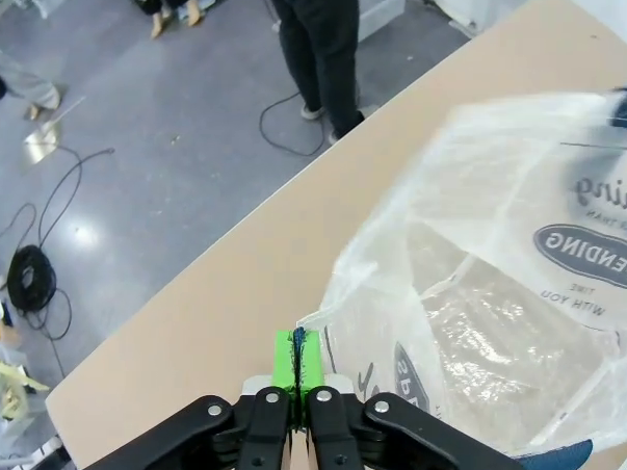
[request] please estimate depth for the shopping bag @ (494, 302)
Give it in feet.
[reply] About 1.2 feet.
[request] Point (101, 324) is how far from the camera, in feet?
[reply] About 4.6 feet.
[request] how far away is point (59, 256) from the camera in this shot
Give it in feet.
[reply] About 5.1 feet.
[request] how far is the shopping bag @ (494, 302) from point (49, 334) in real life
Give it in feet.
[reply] About 6.0 feet.
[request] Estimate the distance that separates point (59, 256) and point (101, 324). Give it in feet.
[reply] About 1.5 feet.
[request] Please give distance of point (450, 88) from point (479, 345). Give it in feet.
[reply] About 1.1 feet.
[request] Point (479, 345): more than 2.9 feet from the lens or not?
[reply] No.
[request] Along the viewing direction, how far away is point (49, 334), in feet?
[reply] About 4.7 feet.
